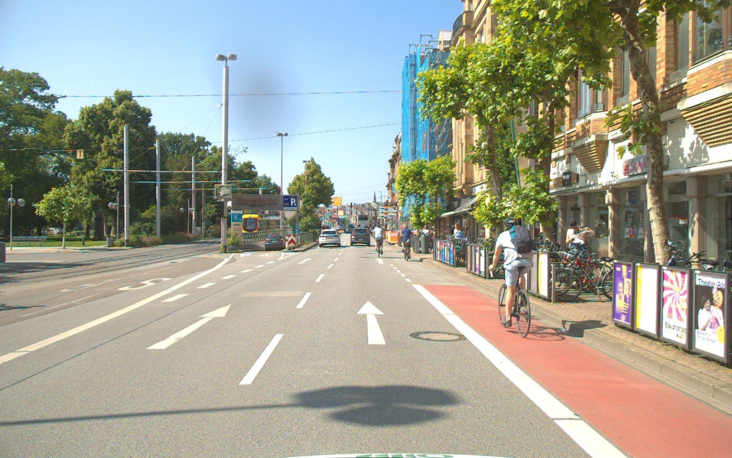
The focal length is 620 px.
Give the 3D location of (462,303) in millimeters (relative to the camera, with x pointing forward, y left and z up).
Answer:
(13660, -2014, -1656)

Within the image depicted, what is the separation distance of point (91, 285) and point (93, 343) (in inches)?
452

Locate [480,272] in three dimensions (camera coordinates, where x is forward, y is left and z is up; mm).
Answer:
(19472, -3450, -1418)

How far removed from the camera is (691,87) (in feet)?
48.7

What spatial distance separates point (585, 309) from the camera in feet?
38.7

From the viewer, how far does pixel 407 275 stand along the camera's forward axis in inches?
848

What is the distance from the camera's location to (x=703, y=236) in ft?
50.1

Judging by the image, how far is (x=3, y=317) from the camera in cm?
1229

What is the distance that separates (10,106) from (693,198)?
77925 mm

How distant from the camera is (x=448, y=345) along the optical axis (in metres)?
8.41

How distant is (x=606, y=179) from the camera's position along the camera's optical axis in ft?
68.2

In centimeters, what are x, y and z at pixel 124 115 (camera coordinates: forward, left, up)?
(6350, 2549, 1084)

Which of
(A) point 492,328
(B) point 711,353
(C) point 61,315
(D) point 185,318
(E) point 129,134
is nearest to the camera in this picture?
(B) point 711,353

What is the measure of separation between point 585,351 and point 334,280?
11546 mm

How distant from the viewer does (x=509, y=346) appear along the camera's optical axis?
857cm

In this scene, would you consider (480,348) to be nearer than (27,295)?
Yes

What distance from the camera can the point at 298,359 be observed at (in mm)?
7492

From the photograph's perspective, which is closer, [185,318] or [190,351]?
[190,351]

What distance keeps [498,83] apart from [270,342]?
34.6 ft

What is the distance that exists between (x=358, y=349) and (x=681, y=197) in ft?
44.7

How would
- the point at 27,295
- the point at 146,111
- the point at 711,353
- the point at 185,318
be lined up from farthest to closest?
1. the point at 146,111
2. the point at 27,295
3. the point at 185,318
4. the point at 711,353

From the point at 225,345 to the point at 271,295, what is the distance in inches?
263

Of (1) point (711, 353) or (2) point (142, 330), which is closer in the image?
(1) point (711, 353)
